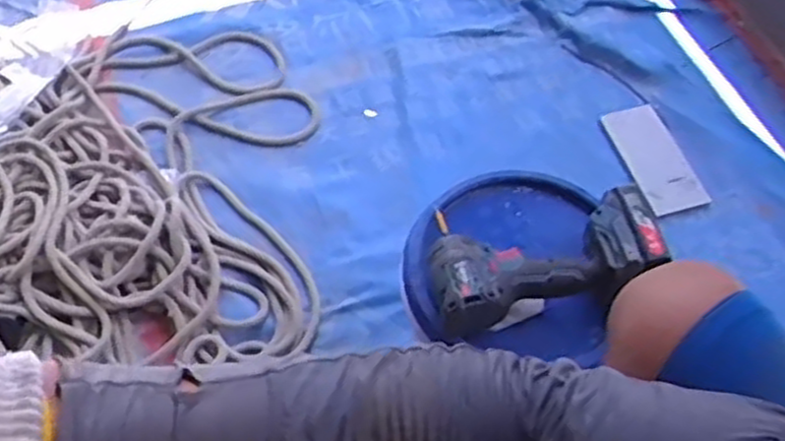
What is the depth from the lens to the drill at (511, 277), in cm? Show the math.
Opposite edges: (434, 298), (662, 235)
Real span parallel to the image plane ≈ 24.2 cm
Apparent span = √((662 − 434)² + (298 − 235)²) = 237 px
Focal length ≈ 780 px
Distance = focal length × real span ÷ apparent span = 780 × 24.2 ÷ 237 = 79.6 cm
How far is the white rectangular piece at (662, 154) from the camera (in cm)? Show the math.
Opposite edges: (623, 110), (684, 210)
Real span parallel to the image plane ≈ 17.9 cm
Apparent span = √((684 − 623)² + (210 − 110)²) = 117 px
Distance = focal length × real span ÷ apparent span = 780 × 17.9 ÷ 117 = 119.3 cm
